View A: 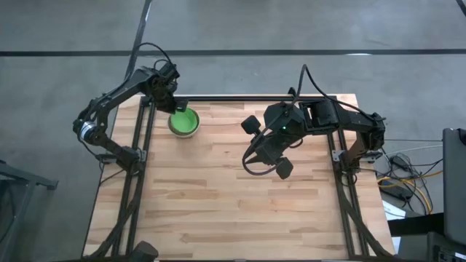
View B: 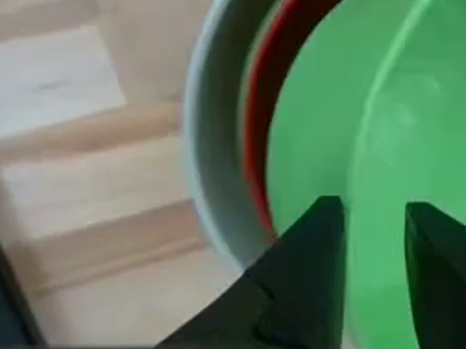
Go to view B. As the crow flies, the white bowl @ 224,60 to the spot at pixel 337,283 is 7 inches.
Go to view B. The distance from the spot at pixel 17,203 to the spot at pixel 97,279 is 2 inches.
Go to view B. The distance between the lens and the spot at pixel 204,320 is 3 inches.
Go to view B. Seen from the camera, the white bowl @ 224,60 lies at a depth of 9 inches.
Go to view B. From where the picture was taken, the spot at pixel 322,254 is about 3 inches away.
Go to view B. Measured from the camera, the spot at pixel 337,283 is 3 inches away.
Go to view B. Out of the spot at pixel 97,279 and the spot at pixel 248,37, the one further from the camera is the spot at pixel 97,279.
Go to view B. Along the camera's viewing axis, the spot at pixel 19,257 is 11 inches out.
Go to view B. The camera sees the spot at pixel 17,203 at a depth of 10 inches.
